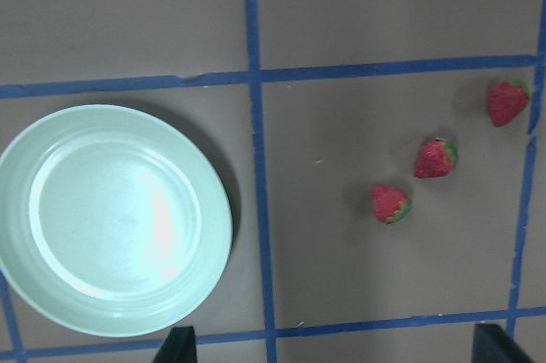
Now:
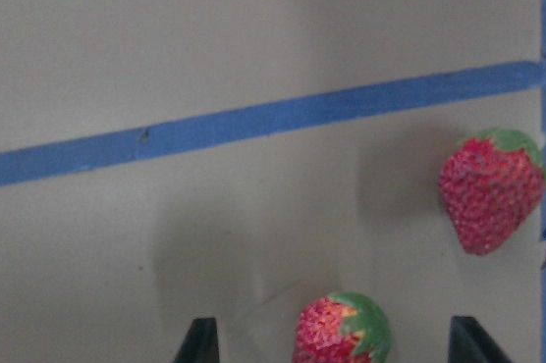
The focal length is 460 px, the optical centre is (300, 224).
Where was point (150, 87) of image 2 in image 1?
[383, 47]
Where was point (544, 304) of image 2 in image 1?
[525, 165]
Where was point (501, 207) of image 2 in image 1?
[510, 105]
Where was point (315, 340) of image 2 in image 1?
[430, 151]
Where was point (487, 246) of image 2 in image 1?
[502, 122]
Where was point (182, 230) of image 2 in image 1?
[382, 104]
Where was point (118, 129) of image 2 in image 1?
[368, 61]
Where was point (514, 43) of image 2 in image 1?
[525, 46]
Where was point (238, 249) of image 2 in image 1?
[401, 116]
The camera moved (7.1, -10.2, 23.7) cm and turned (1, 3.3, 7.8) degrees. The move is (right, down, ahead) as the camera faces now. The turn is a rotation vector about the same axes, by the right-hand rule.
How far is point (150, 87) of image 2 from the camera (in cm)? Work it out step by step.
Match in image 1: (383, 47)
Lens distortion: small
With the camera's turn undone = (383, 47) rotated by (-1, -3.3, -7.8) degrees = (332, 50)
Parallax in x = 332 - 150 = 182 px
Pixels from centre = 332 - 300 = 32 px
Depth = (focal length * move right - pixels from centre * move ahead) / parallax = (460 * 7.1 - 32 * 23.7) / 182 = (3266 - 758.4) / 182 = 2507.6 / 182 = 13.8 cm
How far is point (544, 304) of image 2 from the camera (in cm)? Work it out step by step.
Match in image 1: (525, 165)
Lens distortion: small
With the camera's turn undone = (525, 165) rotated by (-1, -3.3, -7.8) degrees = (483, 147)
Parallax in y = 147 - 304 = -157 px
Pixels from centre = 147 - 224 = -77 px
Depth = (focal length * move down - pixels from centre * move ahead) / parallax = (460 * (-10.2) - (-77) * 23.7) / (-157) = (-4692 - (-1824.9)) / (-157) = -2867.1 / (-157) = 18.3 cm
